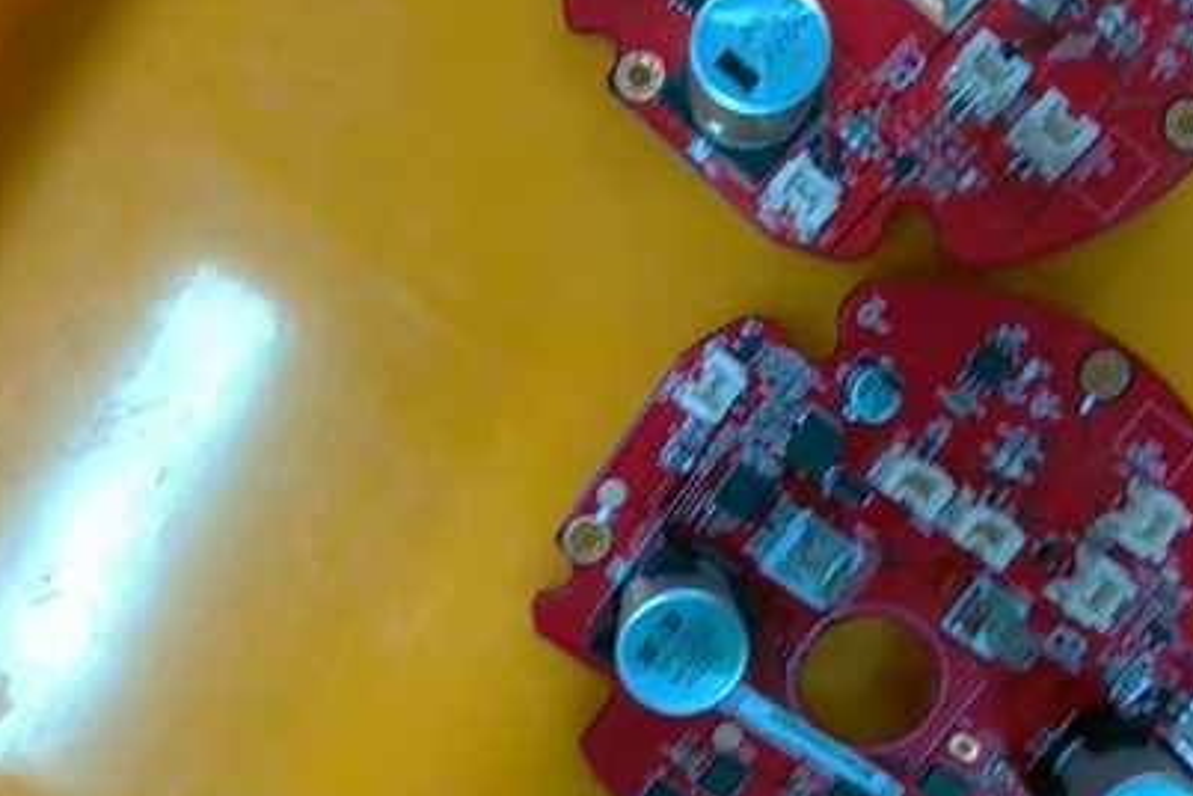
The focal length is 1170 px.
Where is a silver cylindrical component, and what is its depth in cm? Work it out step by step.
Position in the image: (755, 57)
Edge pixels: (689, 62), (829, 62)
Apparent size = 829 - 689 = 140 px
Real size: about 1.5 cm
Depth = focal length * real size / apparent size = 1170 * 1.5 / 140 = 12.5 cm
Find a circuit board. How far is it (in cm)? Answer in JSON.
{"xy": [1072, 31], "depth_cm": 14.5}
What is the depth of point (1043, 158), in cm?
14.2
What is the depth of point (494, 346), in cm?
15.5
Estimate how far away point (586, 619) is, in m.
0.15
